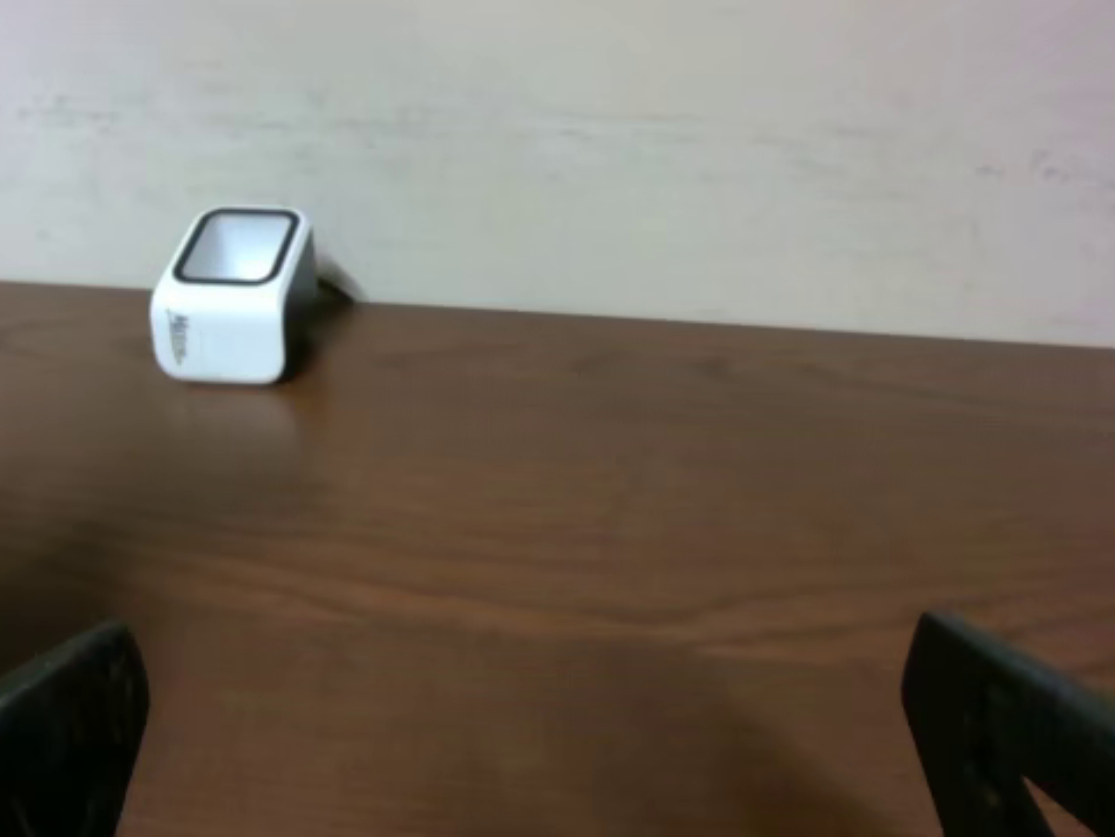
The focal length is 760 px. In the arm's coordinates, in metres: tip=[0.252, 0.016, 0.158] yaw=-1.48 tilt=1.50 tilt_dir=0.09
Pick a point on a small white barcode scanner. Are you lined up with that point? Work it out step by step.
Small white barcode scanner: at (235, 289)
Going straight down, the gripper lands: below the picture
Gap right in the picture ≈ -0.179 m
Gap up in the picture ≈ 0.388 m
Picture right, in the arm's axes = (cos(yaw), sin(yaw)) = (cos(-1.48), sin(-1.48)) = (0.091, -0.996)
Picture up, in the arm's axes = (-sin(yaw), cos(yaw)) = (0.996, 0.091)
Move = gap right * picture right + gap up * picture up = -0.179 * (0.091, -0.996) + 0.388 * (0.996, 0.091) = (0.370, 0.214) m
Goal = tip + move = (0.252, 0.016) + (0.370, 0.214) = (0.622, 0.230) m
Distance to move = sqrt(0.370^2 + 0.214^2) = 0.427 m
Lined up (within 0.02 m)? 0.427 >= 0.02, so no
